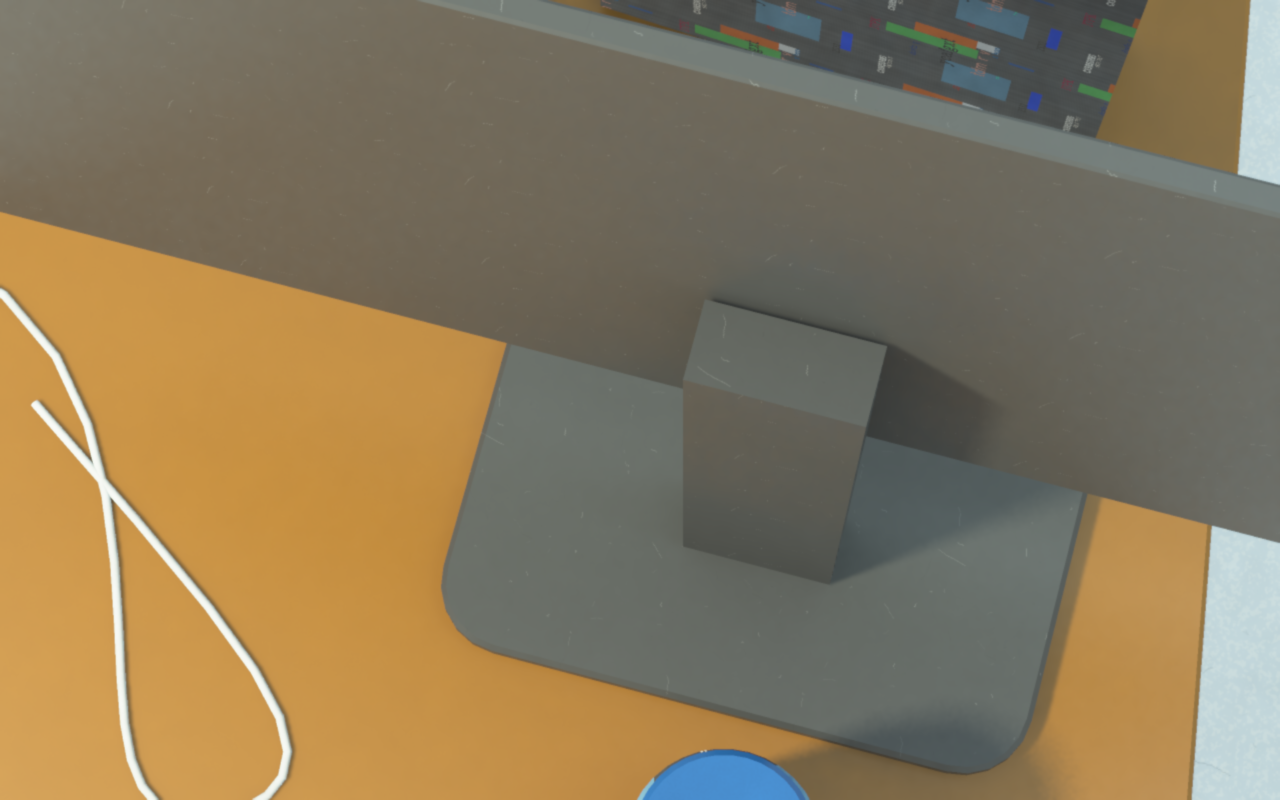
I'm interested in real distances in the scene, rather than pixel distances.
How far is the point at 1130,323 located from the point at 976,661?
14.11 inches

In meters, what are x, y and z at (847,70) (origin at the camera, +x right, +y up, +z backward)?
(0.077, 0.122, -1.359)

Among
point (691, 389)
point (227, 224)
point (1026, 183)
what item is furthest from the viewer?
point (227, 224)

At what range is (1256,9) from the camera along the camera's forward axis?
2331mm

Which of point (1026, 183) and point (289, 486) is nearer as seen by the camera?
point (1026, 183)

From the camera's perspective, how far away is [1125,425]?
3.573 feet

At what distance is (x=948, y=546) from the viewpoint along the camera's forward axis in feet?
4.355

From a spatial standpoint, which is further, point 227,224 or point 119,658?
point 119,658

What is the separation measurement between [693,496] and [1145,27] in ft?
0.939

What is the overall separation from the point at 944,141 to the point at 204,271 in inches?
21.62

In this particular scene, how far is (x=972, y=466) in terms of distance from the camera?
133.4 cm

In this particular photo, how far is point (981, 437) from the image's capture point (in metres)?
1.154

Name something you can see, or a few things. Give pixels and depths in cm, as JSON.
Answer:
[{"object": "monitor", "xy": [784, 293], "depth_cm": 104.6}]

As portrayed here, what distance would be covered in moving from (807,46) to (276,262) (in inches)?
10.24

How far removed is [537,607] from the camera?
1.324 meters

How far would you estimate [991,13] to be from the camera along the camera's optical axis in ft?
4.094

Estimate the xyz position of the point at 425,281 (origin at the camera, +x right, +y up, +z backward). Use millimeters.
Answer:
(-67, 37, -1150)

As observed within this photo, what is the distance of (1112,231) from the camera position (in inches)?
35.51
